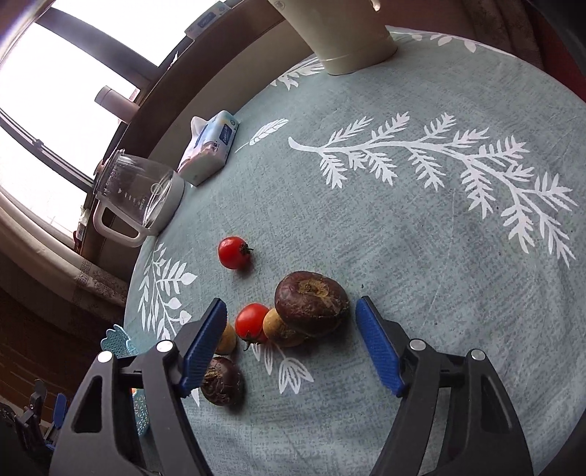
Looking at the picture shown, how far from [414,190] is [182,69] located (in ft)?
1.963

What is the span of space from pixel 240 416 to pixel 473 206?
212 millimetres

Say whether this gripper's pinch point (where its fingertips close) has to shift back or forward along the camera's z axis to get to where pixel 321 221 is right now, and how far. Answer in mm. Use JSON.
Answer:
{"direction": "forward", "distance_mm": 34}

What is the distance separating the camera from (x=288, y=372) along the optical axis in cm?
12.9

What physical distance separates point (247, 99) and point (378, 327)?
0.599 metres

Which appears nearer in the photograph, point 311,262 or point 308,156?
point 311,262

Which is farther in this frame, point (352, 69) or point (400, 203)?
point (352, 69)

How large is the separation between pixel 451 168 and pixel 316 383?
157mm

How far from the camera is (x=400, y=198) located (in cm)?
13.0

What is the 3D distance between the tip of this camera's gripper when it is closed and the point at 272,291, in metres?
0.039

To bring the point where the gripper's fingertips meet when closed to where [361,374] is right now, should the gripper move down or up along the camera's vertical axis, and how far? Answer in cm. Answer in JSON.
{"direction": "down", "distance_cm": 3.4}

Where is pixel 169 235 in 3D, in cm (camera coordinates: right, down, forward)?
(-21.6, -1.2, 36.2)

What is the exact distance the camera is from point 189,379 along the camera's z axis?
0.208 ft

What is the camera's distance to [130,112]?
447mm

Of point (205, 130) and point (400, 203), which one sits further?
point (205, 130)

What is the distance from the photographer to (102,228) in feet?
1.088

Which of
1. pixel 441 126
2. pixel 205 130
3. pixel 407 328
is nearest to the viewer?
pixel 407 328

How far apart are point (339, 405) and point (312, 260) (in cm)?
9.7

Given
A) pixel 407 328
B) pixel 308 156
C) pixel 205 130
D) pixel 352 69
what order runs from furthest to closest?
pixel 205 130
pixel 352 69
pixel 308 156
pixel 407 328

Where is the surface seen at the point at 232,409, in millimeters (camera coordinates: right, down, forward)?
(-46, 133, 139)

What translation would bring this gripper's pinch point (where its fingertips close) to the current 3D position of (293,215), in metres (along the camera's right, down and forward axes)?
(0.001, -0.058, 0.055)

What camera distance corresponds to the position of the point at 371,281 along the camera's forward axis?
12.2 centimetres

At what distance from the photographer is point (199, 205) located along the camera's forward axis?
31.4 cm

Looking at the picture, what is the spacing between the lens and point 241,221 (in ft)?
0.754

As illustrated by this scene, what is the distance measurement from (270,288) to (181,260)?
0.181 metres

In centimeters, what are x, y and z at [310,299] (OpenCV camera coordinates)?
(1.0, 2.9, 10.9)

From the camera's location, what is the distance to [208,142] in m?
0.318
